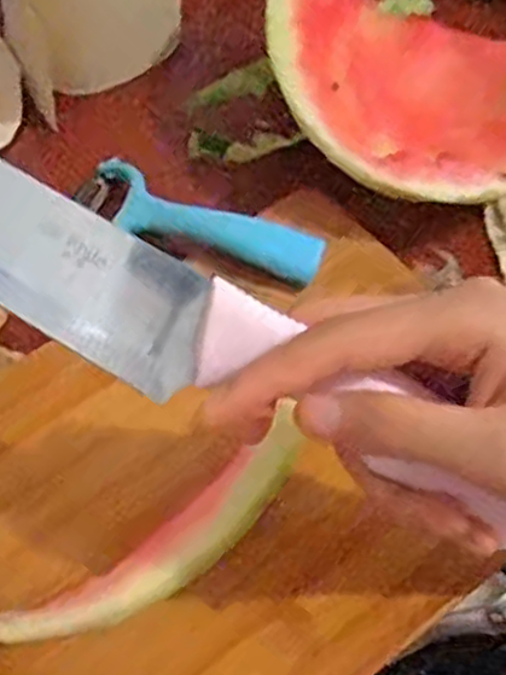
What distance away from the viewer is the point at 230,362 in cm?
24.4

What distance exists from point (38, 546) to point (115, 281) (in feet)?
0.472

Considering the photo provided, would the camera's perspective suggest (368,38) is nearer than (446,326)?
No

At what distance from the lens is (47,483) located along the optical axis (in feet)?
1.123

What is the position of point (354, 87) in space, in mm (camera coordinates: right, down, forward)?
(53, -133, 454)

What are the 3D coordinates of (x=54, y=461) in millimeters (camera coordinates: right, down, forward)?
(-88, 55, 346)

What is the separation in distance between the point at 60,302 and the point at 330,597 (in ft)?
0.537

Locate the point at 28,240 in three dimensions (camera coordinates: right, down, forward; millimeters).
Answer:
(-68, -29, 239)

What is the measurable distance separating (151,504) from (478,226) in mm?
239

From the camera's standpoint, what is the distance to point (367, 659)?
31.3 cm

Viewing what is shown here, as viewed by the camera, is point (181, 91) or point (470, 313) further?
point (181, 91)

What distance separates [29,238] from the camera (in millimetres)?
239

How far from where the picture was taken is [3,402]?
1.192 ft

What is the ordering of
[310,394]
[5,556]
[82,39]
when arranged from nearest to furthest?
[310,394]
[5,556]
[82,39]

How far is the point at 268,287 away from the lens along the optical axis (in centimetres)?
40.7

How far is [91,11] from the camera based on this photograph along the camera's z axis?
0.442 m

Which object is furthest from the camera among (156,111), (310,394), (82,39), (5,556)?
(156,111)

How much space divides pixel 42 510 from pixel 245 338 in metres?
0.147

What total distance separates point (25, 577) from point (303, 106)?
10.26 inches

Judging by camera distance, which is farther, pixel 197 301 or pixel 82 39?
pixel 82 39

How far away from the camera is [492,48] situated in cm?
47.5

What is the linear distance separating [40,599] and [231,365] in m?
0.144

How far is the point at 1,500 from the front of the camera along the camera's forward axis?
1.118 feet
